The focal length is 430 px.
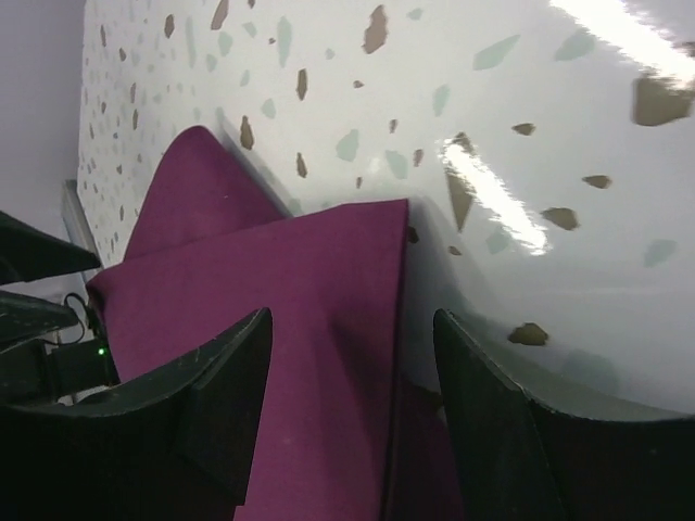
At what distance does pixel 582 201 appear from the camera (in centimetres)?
11.9

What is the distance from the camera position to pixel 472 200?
0.474 feet

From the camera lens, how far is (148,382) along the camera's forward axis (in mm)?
83

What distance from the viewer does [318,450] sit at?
0.16 m

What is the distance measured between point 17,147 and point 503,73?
2.227 ft

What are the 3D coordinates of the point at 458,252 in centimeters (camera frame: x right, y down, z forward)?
(3.6, -0.5, 15.2)

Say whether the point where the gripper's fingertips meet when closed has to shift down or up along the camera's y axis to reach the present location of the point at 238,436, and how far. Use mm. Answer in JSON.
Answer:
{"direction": "down", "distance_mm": 24}

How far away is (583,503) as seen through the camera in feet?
0.19

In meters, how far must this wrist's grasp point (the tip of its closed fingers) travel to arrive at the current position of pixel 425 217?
0.05

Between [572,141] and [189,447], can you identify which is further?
[572,141]

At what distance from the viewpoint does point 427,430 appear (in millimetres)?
171

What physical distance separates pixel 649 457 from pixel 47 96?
69.4 cm

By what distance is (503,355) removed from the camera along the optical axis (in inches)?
3.92

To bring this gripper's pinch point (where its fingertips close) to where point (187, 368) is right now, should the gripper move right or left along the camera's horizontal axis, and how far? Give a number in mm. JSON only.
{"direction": "left", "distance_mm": 35}

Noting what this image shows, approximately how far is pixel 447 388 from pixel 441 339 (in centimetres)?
1.6

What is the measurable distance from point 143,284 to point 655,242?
0.24m

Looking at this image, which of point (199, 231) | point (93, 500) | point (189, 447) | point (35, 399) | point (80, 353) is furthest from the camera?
point (80, 353)

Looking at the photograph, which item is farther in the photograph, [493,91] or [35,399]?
[35,399]

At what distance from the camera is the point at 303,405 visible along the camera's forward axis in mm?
166

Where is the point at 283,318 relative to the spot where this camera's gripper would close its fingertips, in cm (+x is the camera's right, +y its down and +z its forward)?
(-2.9, 0.4, 3.0)

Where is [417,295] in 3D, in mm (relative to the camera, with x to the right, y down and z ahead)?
(24, 11, 169)

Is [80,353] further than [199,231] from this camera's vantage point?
Yes

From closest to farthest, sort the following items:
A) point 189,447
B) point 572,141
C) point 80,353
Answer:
1. point 189,447
2. point 572,141
3. point 80,353

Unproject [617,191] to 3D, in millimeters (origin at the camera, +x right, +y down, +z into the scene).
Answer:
(69, -20, 112)

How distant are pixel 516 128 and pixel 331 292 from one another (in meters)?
0.09

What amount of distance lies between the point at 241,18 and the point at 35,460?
0.24 meters

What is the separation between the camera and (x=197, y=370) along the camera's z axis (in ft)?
0.29
